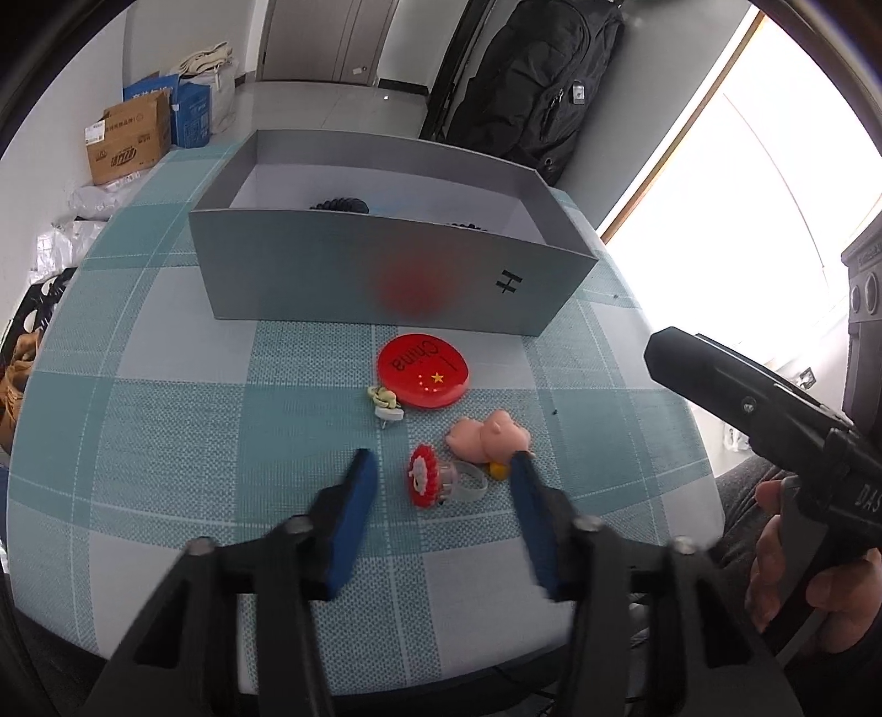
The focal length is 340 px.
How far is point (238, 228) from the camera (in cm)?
10.1
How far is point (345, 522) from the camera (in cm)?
8.1
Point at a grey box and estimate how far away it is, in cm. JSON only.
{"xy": [274, 257], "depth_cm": 11.7}
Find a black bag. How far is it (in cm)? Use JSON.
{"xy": [525, 103], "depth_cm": 36.2}
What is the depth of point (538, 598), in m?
0.116
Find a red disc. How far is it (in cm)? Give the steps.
Location: (420, 367)
Opposite edges: (377, 371), (468, 371)
Apparent span = 468 − 377 = 91 px
Actual span ≈ 4.2 cm
Depth = focal length × actual span / apparent span = 340 × 4.2 / 91 = 15.7 cm
